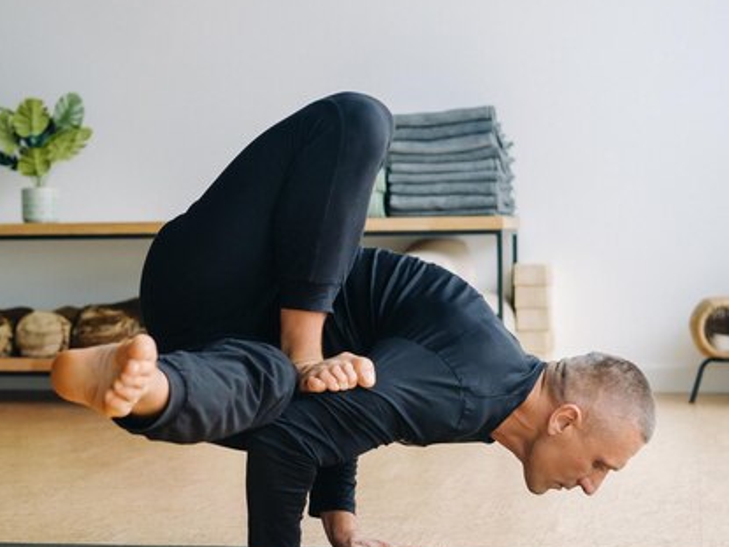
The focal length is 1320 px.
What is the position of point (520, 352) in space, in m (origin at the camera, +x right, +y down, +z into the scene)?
(0.22, 0.11, 1.86)

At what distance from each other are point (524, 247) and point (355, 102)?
9.88ft

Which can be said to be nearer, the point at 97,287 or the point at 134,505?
the point at 134,505

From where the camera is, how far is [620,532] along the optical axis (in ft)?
7.62

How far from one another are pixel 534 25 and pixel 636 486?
237cm

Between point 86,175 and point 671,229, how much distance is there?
2.18 meters

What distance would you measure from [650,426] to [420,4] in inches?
130

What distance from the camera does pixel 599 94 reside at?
4.73m

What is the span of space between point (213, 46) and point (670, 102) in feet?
5.55

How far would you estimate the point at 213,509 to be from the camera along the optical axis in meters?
2.60

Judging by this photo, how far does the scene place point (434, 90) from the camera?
4802mm

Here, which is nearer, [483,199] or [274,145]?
[274,145]

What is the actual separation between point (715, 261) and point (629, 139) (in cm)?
53

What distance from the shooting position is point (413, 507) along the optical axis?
102 inches

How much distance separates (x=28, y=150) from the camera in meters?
4.68

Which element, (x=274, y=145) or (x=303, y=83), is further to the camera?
(x=303, y=83)

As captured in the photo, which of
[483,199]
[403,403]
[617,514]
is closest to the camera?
[403,403]

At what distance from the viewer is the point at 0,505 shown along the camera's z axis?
264cm

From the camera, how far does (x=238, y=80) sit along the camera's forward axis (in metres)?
4.95

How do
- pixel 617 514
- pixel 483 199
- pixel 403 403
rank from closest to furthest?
pixel 403 403 → pixel 617 514 → pixel 483 199

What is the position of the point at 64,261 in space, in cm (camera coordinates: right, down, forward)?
(-116, -5, 511)

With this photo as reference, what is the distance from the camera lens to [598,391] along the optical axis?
1.77m

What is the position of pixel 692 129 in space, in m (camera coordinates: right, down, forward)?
(1.16, -0.51, 4.68)
